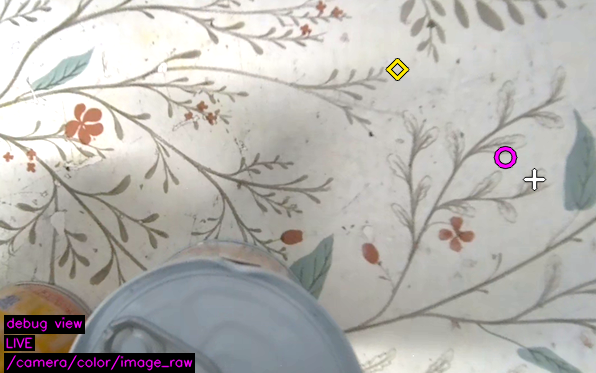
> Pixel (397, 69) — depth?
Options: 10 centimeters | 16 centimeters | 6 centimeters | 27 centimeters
16 centimeters
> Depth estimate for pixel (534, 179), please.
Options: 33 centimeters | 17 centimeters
17 centimeters
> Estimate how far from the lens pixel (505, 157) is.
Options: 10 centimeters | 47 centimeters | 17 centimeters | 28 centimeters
17 centimeters
